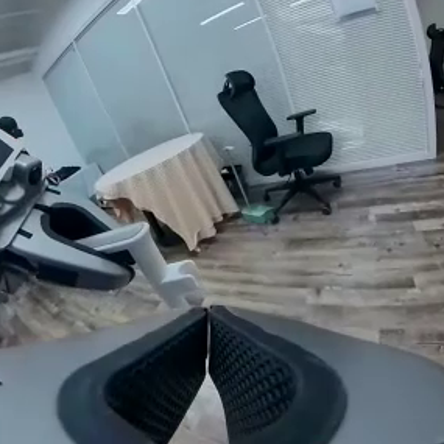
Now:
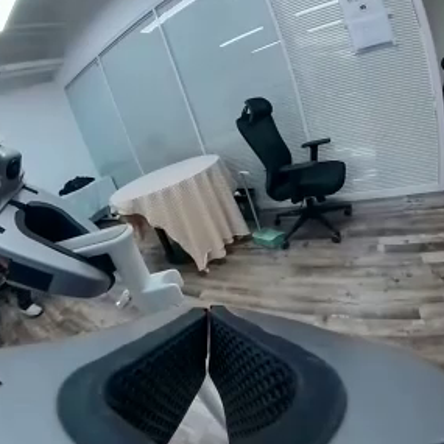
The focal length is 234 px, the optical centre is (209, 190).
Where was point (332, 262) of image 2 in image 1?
[323, 234]
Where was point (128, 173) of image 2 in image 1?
[113, 158]
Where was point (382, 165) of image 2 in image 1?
[370, 135]
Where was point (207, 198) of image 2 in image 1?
[194, 177]
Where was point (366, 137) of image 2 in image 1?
[352, 108]
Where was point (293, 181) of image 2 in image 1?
[279, 154]
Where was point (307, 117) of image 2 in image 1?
[291, 90]
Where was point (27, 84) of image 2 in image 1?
[4, 77]
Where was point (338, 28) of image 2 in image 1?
[321, 2]
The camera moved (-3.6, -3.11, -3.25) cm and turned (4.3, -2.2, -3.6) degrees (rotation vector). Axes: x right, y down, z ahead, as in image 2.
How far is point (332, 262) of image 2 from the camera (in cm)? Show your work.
In image 1: (323, 234)
Lens distortion: too large to triangulate
Estimated depth: about 137.2 cm
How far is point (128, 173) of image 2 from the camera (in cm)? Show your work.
In image 1: (113, 158)
Lens distortion: small
Corrected for the turn = (113, 158) rotated by (-4.3, 2.2, 3.6) degrees = (126, 171)
Parallax in x = 126 - 128 = -2 px, too small to triangulate
Estimated depth: about 330.1 cm
